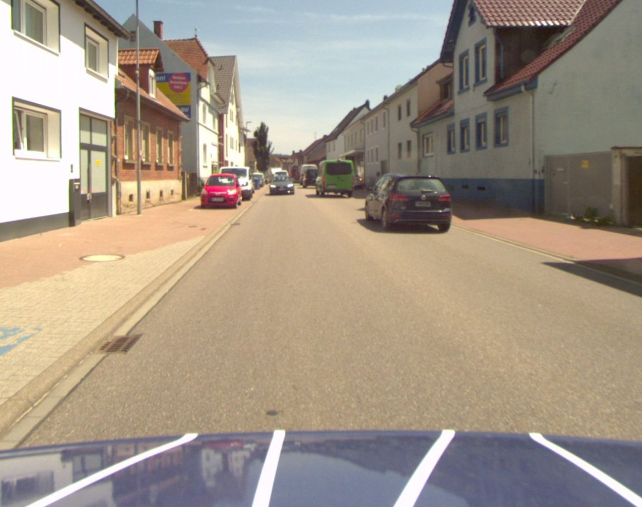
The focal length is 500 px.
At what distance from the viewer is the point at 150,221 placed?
1658 centimetres

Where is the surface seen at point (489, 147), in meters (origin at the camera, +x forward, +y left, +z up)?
(20.17, -6.63, 4.29)

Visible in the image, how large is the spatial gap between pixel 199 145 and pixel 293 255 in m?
23.6

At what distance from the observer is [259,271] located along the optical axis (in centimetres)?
882

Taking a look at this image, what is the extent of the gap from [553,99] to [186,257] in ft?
42.7

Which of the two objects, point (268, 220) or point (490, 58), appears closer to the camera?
point (268, 220)

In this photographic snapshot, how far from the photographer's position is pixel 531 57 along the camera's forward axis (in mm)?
19072

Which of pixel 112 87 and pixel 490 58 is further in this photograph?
pixel 490 58

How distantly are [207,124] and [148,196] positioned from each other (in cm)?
1556

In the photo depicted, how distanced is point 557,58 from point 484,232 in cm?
688

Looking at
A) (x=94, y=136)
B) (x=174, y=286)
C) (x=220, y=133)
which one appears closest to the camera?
(x=174, y=286)

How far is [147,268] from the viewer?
8760mm

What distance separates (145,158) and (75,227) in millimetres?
8091

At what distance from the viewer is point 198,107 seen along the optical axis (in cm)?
3109

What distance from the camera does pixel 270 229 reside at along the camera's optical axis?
15127 millimetres

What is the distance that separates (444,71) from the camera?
98.2ft

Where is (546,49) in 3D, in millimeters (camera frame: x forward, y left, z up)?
(18792, -8469, 7773)

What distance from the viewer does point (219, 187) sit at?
2158 cm

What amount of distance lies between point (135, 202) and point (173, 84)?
597 inches

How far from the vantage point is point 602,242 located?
461 inches

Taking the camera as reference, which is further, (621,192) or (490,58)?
(490,58)

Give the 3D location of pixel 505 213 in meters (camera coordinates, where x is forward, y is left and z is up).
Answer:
(18.46, -6.48, 1.54)

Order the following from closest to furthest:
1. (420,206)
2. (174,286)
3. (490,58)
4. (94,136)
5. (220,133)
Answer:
(174,286) → (420,206) → (94,136) → (490,58) → (220,133)
